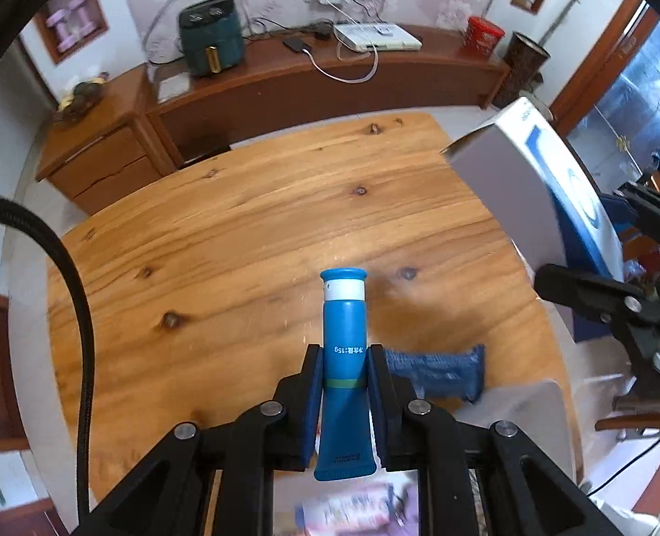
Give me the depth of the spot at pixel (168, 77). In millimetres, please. 729
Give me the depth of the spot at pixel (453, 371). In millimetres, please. 221
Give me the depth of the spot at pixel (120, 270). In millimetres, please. 241
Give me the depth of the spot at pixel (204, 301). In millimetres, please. 248
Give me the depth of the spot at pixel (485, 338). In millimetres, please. 268
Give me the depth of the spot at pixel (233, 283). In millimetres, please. 258
